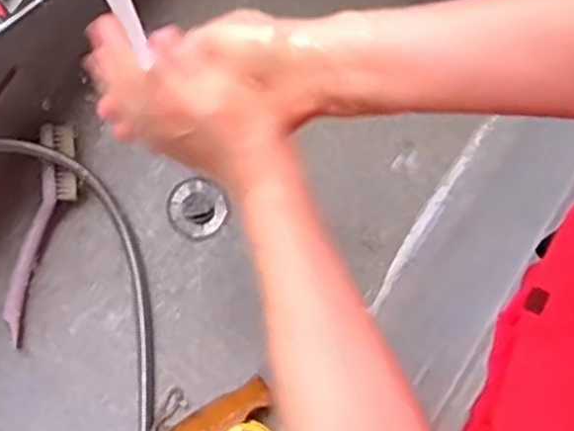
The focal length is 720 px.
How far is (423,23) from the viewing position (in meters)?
0.408

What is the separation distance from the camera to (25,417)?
2.295ft

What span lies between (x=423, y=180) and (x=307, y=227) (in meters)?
0.400

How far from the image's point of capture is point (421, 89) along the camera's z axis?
1.375ft

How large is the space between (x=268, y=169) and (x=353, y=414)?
138 mm

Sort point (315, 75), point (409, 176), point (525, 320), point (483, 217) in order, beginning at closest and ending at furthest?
point (525, 320)
point (315, 75)
point (483, 217)
point (409, 176)

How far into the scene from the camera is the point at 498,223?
68.5cm

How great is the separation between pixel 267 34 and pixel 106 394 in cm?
45.0

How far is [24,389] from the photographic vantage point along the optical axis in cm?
70.8

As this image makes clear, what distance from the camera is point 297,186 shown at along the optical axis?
0.433 m

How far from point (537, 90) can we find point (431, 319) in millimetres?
339

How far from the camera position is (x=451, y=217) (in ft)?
2.493

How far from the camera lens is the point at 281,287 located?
42.0 cm

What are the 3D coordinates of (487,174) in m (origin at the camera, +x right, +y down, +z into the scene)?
(0.181, -0.043, 0.738)

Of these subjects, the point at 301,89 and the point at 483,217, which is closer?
the point at 301,89

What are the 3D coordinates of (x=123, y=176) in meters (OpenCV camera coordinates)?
(-0.174, -0.041, 0.755)

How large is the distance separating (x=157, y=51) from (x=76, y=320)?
1.264ft

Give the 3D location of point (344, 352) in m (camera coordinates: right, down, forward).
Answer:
(0.026, 0.069, 0.403)

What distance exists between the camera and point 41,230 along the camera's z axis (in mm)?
715

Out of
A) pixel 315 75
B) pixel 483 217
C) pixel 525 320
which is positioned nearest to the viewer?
pixel 525 320

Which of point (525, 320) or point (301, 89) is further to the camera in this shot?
point (301, 89)

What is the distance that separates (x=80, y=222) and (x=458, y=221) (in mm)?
371

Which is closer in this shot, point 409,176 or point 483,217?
point 483,217
